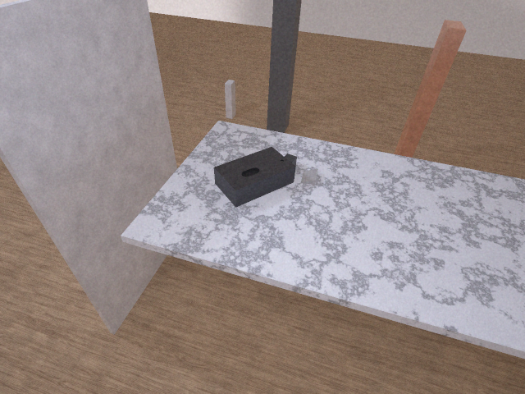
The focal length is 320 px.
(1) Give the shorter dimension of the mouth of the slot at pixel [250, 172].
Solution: Approx. 2.9 cm.
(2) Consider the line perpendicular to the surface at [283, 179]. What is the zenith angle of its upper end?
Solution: Approx. 90°.
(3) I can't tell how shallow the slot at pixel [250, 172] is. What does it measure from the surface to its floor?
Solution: Approx. 1.2 cm.
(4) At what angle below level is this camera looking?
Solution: Approx. 42°.
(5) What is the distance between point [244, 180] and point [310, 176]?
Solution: Approx. 23.4 cm.
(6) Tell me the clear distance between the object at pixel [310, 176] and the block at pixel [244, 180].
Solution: Approx. 2.3 cm.
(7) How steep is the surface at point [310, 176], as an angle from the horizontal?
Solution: Approx. 24°.
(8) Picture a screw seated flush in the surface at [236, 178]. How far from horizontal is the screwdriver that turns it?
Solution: Approx. 90°.
